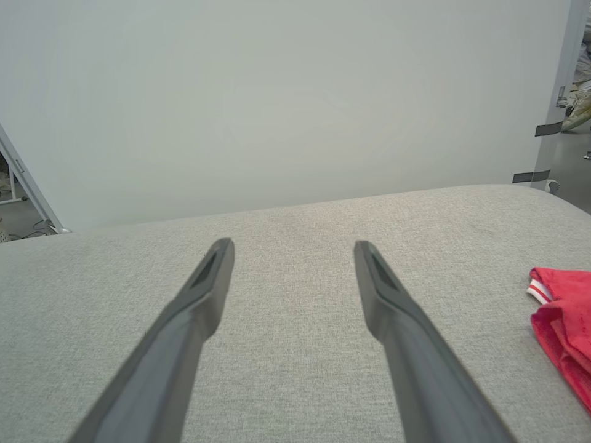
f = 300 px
[request] Tell me how far into the scene the spot at pixel column 269, row 144 sits, measured from the camera. Reply in plain English.
[reply] Somewhere near 25.1 in.
[request] Tell me how far into the scene the spot at pixel column 429, row 333 sits, measured from the camera. Reply in plain English.
[reply] Somewhere near 2.8 in.
[request] Tell me how far into the scene the spot at pixel column 222, row 343 sits, measured from the camera. Reply in plain English.
[reply] Somewhere near 10.0 in.
[request] Tell me how far into the scene the spot at pixel column 510, row 232 sits, measured from the camera. Reply in plain English.
[reply] Somewhere near 13.4 in.
[request] Tell me how far into the scene the spot at pixel column 351, row 325 sits, measured from the camera. Reply in plain English.
[reply] Somewhere near 10.0 in.
